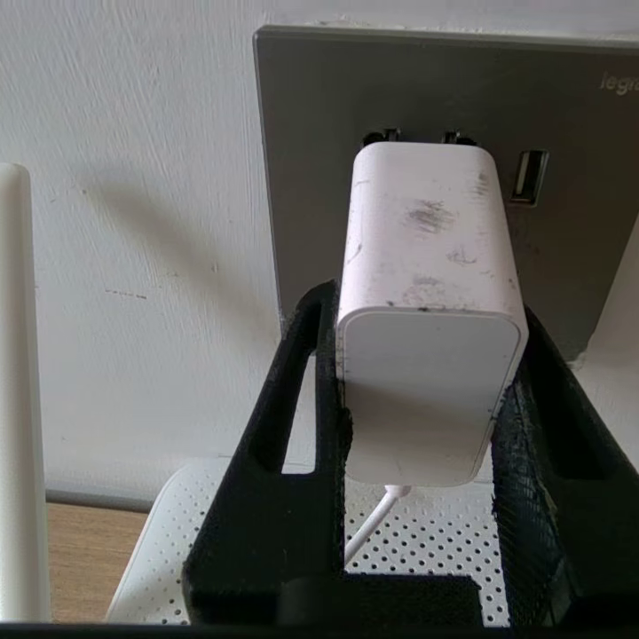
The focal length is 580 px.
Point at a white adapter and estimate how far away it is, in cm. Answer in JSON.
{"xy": [431, 267], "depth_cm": 9.1}
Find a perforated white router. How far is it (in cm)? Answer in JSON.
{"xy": [414, 551], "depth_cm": 19.6}
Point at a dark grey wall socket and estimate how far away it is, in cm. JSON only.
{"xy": [591, 204], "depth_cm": 12.3}
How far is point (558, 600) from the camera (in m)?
0.069
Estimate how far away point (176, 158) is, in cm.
13.7
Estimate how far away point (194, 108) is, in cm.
12.9
